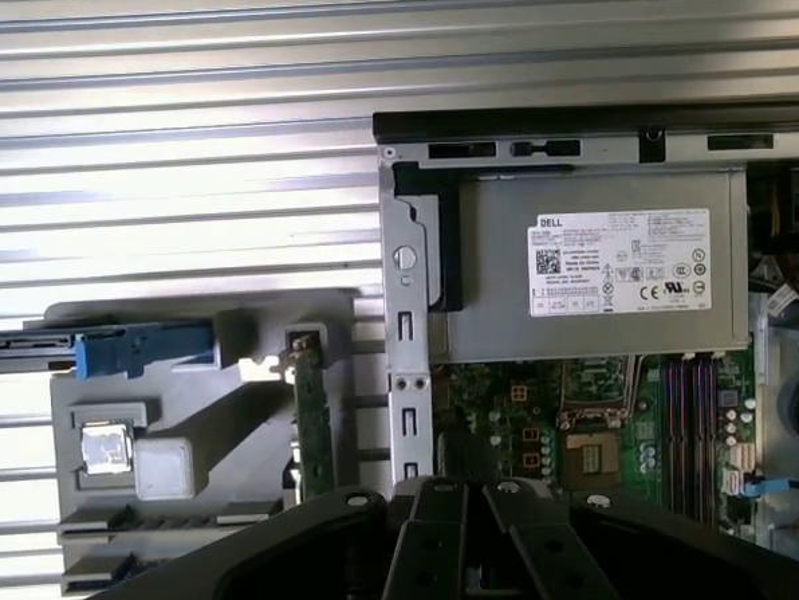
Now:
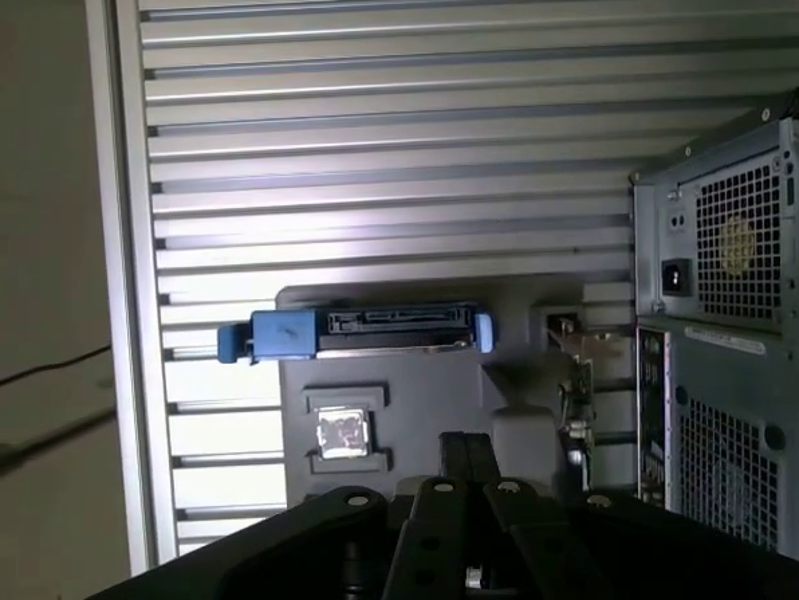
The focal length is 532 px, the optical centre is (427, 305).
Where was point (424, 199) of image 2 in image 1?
[191, 215]
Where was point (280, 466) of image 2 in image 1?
[53, 481]
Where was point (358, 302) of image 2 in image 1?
[122, 318]
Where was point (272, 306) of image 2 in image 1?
[45, 322]
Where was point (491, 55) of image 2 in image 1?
[256, 72]
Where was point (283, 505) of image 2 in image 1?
[58, 521]
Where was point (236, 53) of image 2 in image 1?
[2, 69]
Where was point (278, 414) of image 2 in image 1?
[49, 429]
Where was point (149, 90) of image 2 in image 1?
out of view
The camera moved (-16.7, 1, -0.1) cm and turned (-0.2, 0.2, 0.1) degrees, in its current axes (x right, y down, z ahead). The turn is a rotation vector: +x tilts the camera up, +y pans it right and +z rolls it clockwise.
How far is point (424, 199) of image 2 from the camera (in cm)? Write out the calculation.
In image 1: (191, 215)
Lens distortion: small
Without the rotation = (191, 215) rotated by (0.2, -0.2, -0.1) degrees = (188, 213)
Shift in x = 188 − 424 = -236 px
Pixels from centre = 188 − 427 = -239 px
Depth = (focal length × move right − pixels from centre × move ahead) ÷ shift = (532 × (-16.7) − (-239) × (-0.1)) ÷ (-236) = (-8884.4 − 23.9) ÷ (-236) = -8908.3 ÷ (-236) = 37.7 cm
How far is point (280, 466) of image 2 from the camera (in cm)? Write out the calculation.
In image 1: (53, 481)
Lens distortion: small
Without the rotation = (53, 481) rotated by (0.2, -0.2, -0.1) degrees = (51, 480)
Shift in x = 51 − 280 = -229 px
Pixels from centre = 51 − 427 = -376 px
Depth = (focal length × move right − pixels from centre × move ahead) ÷ shift = (532 × (-16.7) − (-376) × (-0.1)) ÷ (-229) = (-8884.4 − 37.6) ÷ (-229) = -8922 ÷ (-229) = 39.0 cm
